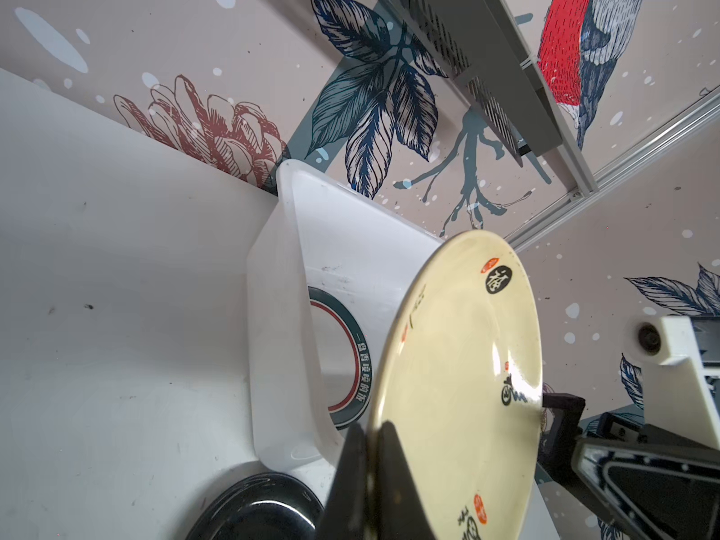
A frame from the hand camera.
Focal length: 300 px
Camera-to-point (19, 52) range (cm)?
35.0
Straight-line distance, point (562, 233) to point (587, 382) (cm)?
34.2
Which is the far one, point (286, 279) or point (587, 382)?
point (587, 382)
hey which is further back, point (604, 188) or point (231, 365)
point (604, 188)
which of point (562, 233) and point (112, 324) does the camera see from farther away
point (562, 233)
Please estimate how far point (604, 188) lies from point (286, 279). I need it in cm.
81.1
